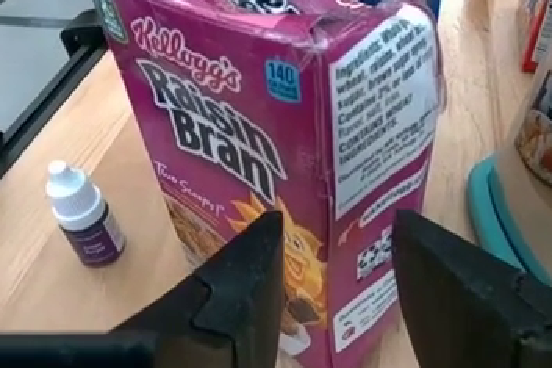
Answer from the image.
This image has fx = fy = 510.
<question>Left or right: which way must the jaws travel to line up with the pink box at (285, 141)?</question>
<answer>Left, that's it.</answer>
